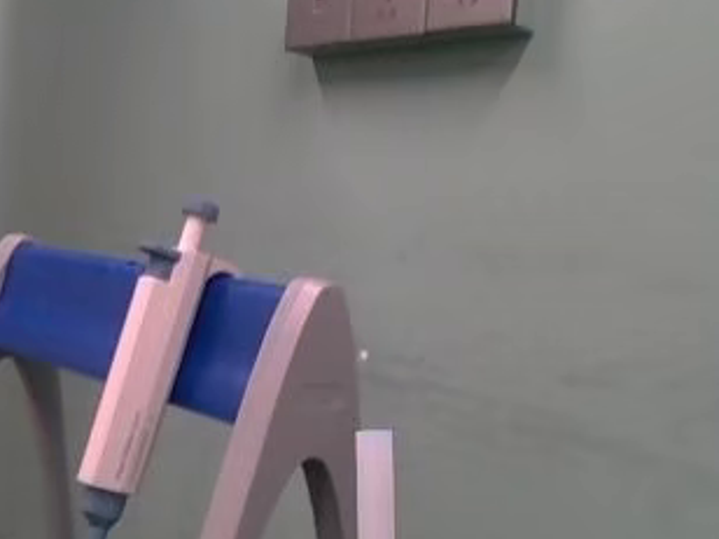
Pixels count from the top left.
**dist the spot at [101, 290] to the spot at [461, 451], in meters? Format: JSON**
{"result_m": 0.384}

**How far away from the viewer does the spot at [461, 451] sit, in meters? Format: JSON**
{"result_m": 0.787}

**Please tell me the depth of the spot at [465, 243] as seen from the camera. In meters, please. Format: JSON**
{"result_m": 0.799}

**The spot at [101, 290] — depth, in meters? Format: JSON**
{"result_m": 0.519}

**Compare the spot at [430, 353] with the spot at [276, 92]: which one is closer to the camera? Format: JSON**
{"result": "spot at [430, 353]"}

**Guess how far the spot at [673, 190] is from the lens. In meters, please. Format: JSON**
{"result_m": 0.684}

